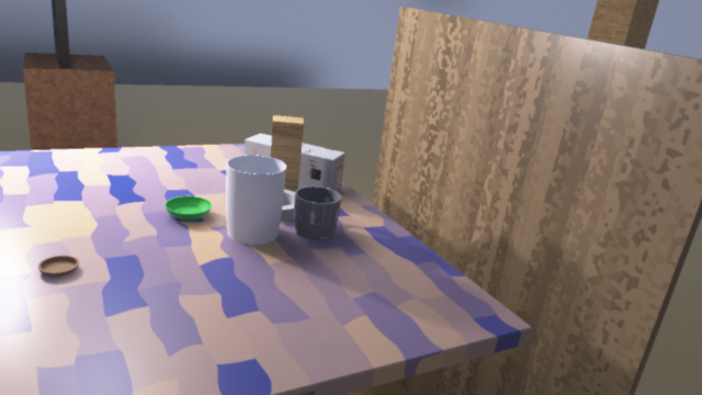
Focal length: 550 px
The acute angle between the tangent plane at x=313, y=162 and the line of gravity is 0°.
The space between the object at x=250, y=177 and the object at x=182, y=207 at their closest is 4.6 cm.
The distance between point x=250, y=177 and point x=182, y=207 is 21.6 cm.
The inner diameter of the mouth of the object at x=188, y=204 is 7.9 cm.
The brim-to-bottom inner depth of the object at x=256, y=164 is 12.3 cm.
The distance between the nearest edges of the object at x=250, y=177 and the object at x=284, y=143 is 13.2 cm.
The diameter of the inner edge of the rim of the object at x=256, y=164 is 9.7 cm.
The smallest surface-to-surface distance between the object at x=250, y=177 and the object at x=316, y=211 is 2.2 cm.
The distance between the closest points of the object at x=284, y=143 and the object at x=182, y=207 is 14.5 cm.
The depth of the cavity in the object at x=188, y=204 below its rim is 1.7 cm.
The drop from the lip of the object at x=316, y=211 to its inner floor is 6.9 cm.
